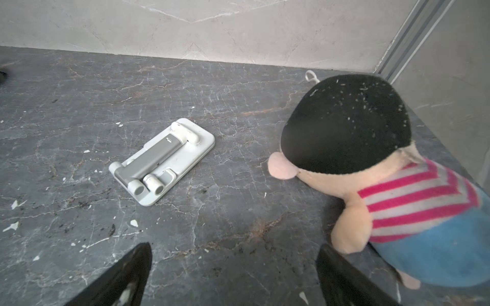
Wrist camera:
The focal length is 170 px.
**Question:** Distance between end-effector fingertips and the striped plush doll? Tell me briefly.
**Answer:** The gap from the gripper tips to the striped plush doll is around 5 in.

